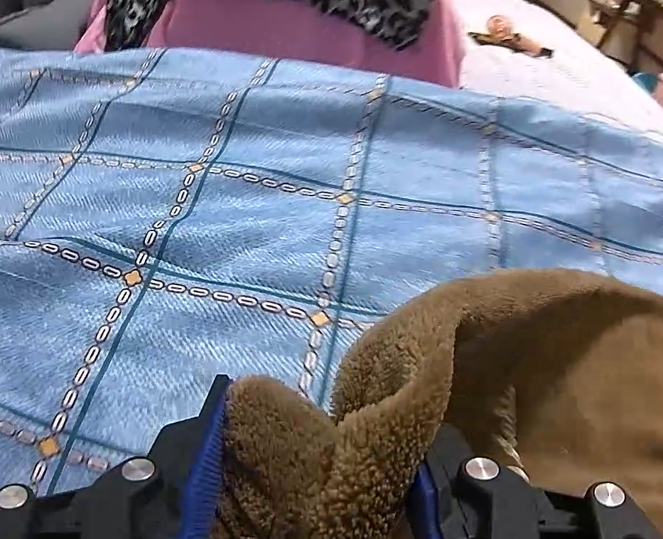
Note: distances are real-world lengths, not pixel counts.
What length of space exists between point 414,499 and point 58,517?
6.8cm

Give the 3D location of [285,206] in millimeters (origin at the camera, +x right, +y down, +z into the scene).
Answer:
(-37, -50, 345)

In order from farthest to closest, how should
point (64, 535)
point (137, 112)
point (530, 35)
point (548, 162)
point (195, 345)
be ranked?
point (530, 35), point (548, 162), point (137, 112), point (195, 345), point (64, 535)

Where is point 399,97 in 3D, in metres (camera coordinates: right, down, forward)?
(0.069, -0.173, 0.414)

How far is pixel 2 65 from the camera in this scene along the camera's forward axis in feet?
1.303

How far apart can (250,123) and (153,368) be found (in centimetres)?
24.7

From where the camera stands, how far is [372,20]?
0.707 m

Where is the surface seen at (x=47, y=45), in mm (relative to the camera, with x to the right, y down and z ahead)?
(-596, -483, 695)

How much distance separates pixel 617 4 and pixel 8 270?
3.707 m

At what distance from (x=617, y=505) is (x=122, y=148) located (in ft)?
1.345

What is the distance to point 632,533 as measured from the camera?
1.97 inches

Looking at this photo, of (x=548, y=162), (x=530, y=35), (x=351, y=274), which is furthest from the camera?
(x=530, y=35)

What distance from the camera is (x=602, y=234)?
1.256ft

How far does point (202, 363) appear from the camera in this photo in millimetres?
246

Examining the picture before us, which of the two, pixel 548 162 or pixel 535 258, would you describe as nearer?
pixel 535 258

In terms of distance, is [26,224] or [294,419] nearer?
[294,419]

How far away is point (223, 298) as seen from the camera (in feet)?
0.902

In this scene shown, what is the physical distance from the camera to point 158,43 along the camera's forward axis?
0.664 metres

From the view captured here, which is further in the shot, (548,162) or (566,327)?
(548,162)

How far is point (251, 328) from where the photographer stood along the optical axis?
0.267m

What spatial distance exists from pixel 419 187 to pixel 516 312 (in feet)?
0.834

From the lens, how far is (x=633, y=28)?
7.754 ft

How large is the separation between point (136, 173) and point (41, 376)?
7.43 inches
